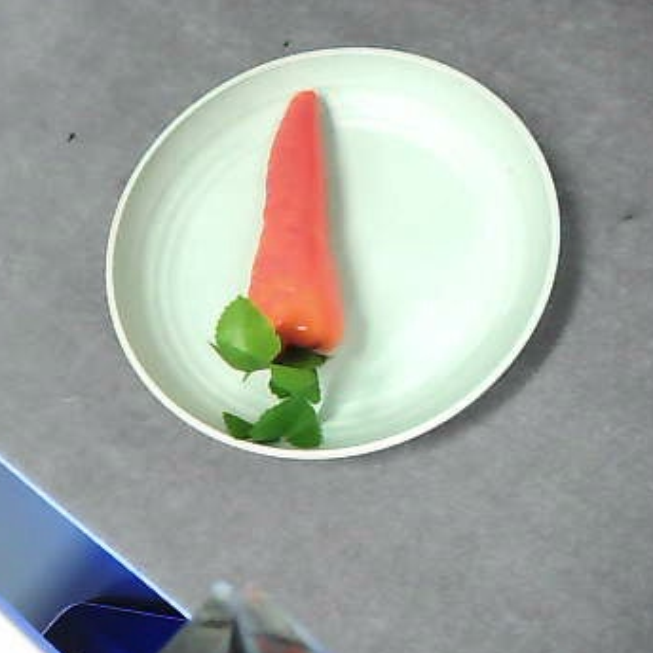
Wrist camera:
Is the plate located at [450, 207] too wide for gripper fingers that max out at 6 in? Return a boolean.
true
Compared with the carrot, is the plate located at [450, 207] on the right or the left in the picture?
right
